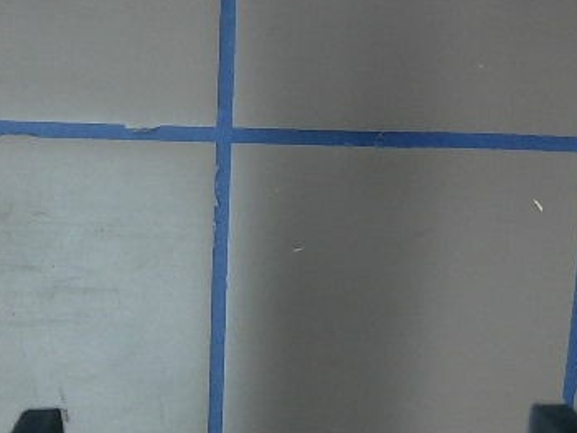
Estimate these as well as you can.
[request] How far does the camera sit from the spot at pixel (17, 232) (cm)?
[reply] approx. 49.2 centimeters
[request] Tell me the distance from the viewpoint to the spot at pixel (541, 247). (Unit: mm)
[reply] approx. 512 millimeters
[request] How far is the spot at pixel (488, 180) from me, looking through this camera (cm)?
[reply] approx. 50.4 centimeters
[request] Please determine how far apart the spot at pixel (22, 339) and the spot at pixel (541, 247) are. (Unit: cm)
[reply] approx. 34.7 centimeters
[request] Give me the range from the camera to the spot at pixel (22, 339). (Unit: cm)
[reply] approx. 50.2 centimeters
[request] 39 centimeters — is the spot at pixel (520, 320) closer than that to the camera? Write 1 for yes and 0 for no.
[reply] 0
